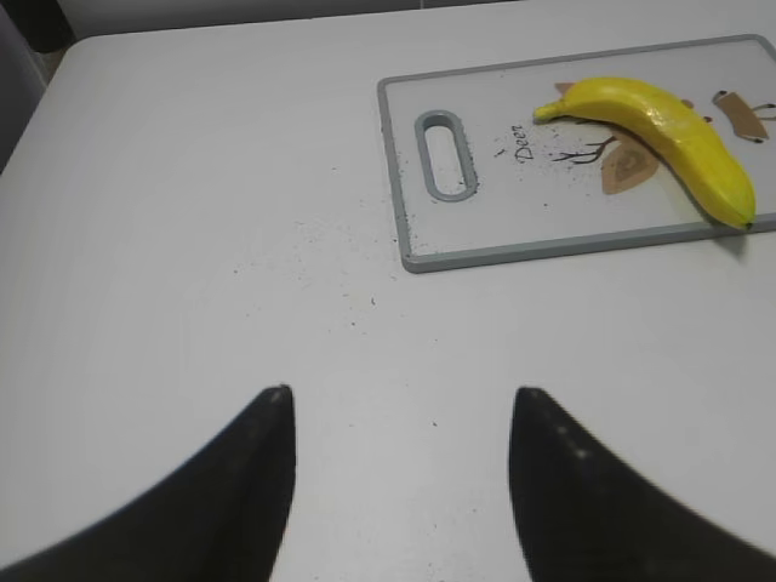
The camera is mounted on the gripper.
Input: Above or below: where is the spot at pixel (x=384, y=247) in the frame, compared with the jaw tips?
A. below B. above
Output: B
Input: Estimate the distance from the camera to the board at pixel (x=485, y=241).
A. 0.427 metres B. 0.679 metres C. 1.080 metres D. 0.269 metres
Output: A
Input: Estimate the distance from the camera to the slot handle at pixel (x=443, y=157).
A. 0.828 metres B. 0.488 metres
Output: B
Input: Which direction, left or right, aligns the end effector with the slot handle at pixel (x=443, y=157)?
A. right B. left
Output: A
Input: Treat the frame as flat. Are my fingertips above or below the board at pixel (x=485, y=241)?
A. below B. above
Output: A
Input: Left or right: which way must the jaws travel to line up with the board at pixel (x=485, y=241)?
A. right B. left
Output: A
